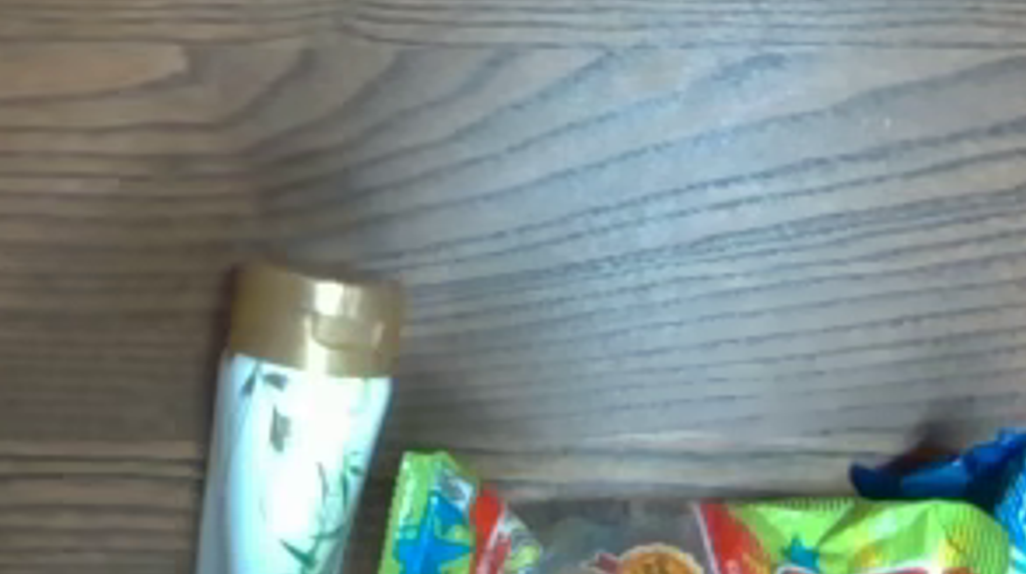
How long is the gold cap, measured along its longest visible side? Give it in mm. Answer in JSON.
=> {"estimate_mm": 46}
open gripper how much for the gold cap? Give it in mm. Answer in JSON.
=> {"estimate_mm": 26}
